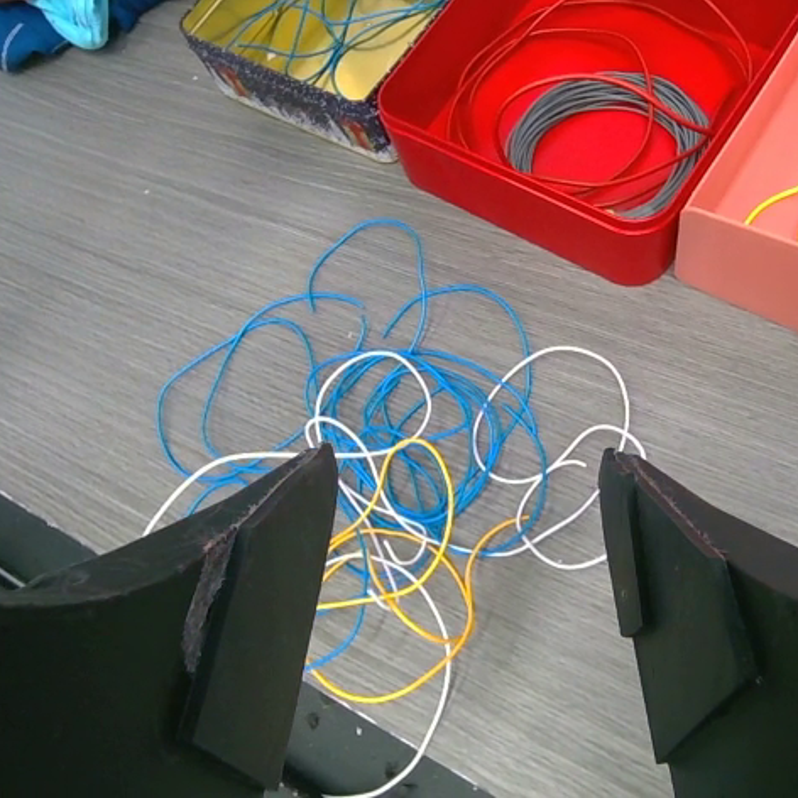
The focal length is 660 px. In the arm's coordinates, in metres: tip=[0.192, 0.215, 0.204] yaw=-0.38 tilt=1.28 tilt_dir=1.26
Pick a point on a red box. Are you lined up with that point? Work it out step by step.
Red box: at (631, 252)
Spot straight below the gripper: (560, 576)
Offset right in the picture ≈ 0.047 m
Offset up in the picture ≈ 0.154 m
Picture right, in the arm's axes = (cos(yaw), sin(yaw)) = (cos(-0.38), sin(-0.38)) = (0.929, -0.371)
Picture up, in the arm's axes = (-sin(yaw), cos(yaw)) = (0.371, 0.929)
Move = offset right * picture right + offset up * picture up = 0.047 * (0.929, -0.371) + 0.154 * (0.371, 0.929) = (0.101, 0.126) m
Target = tip + move = (0.192, 0.215) + (0.101, 0.126) = (0.293, 0.341) m
Length of the move = sqrt(0.101^2 + 0.126^2) = 0.161 m
Lined up (within 0.02 m)? 0.161 >= 0.02, so no
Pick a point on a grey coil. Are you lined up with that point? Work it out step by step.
Grey coil: at (573, 97)
Spot straight below the gripper: (560, 576)
Offset right in the picture ≈ 0.023 m
Offset up in the picture ≈ 0.284 m
Picture right, in the arm's axes = (cos(yaw), sin(yaw)) = (cos(-0.38), sin(-0.38)) = (0.929, -0.371)
Picture up, in the arm's axes = (-sin(yaw), cos(yaw)) = (0.371, 0.929)
Move = offset right * picture right + offset up * picture up = 0.023 * (0.929, -0.371) + 0.284 * (0.371, 0.929) = (0.127, 0.255) m
Target = tip + move = (0.192, 0.215) + (0.127, 0.255) = (0.319, 0.470) m
Length of the move = sqrt(0.127^2 + 0.255^2) = 0.285 m
Lined up (within 0.02 m)? 0.285 >= 0.02, so no
